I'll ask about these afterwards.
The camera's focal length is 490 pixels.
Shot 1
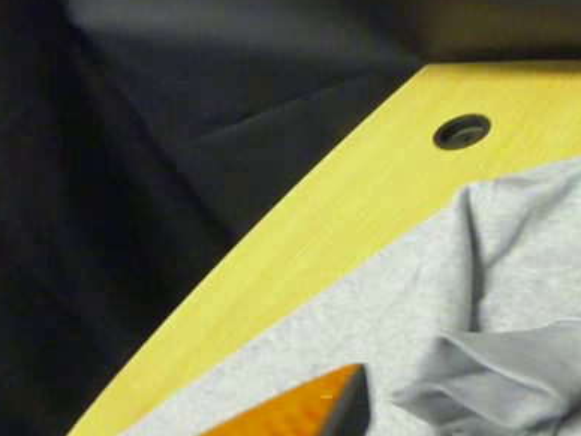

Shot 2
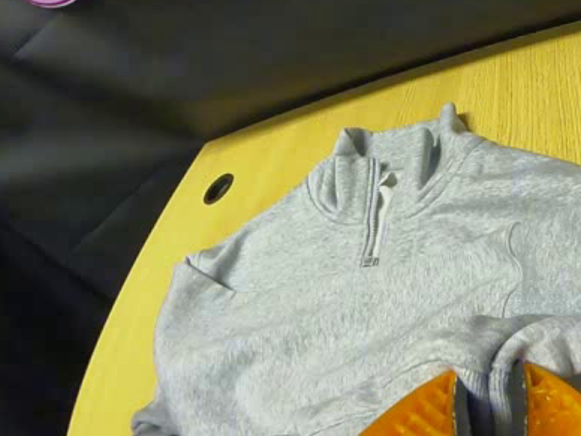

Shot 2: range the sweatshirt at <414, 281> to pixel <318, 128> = 0.35 metres
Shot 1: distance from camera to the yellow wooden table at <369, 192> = 0.39 metres
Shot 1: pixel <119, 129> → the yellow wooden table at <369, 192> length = 0.58 metres
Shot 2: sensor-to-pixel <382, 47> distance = 0.52 metres
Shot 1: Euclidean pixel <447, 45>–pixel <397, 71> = 0.08 metres
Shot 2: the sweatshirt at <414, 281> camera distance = 0.30 metres
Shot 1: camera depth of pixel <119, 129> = 0.81 metres
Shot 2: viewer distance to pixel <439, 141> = 0.39 metres
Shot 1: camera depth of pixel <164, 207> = 0.88 metres
